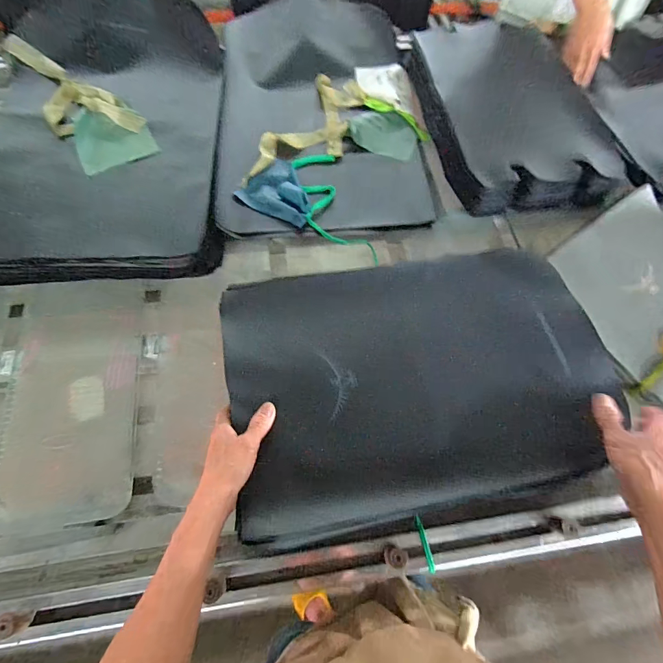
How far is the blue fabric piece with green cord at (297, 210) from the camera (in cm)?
70.6
